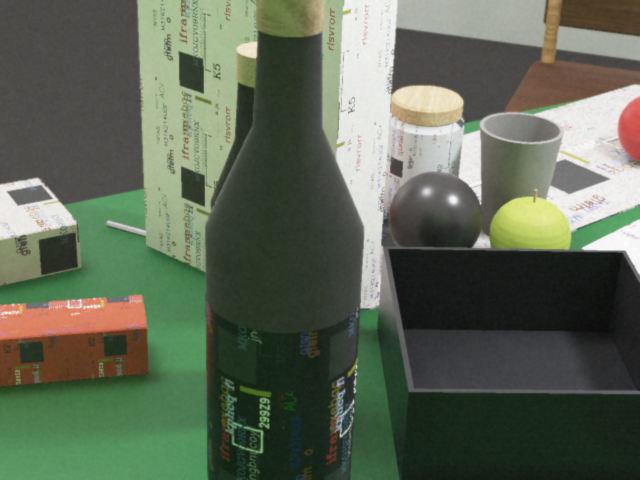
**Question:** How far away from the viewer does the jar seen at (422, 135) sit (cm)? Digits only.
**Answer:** 93.3

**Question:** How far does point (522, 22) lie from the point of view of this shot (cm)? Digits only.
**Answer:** 412.7

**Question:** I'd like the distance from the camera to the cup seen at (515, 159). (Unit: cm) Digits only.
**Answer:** 92.0

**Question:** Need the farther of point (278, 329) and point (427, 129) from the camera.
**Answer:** point (427, 129)

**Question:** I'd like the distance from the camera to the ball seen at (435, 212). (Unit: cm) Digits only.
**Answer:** 87.7

